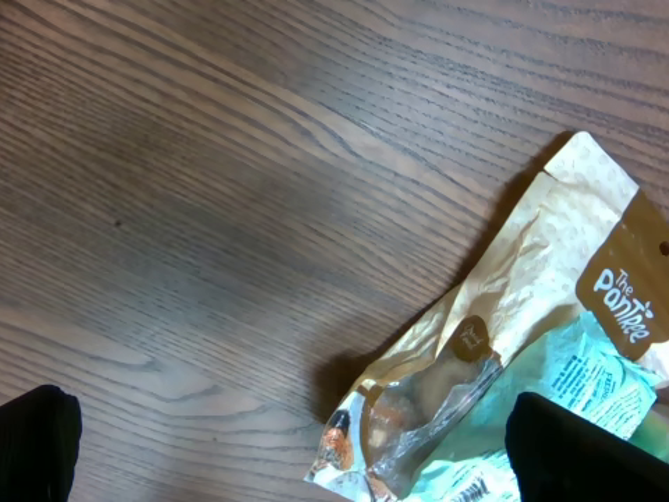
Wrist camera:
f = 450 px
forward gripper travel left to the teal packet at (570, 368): 8.5 centimeters
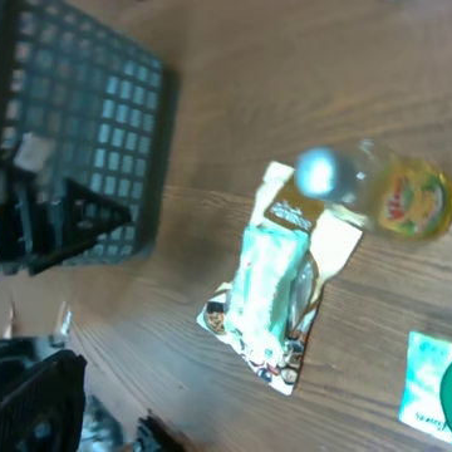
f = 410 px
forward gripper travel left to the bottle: 18.0 centimeters
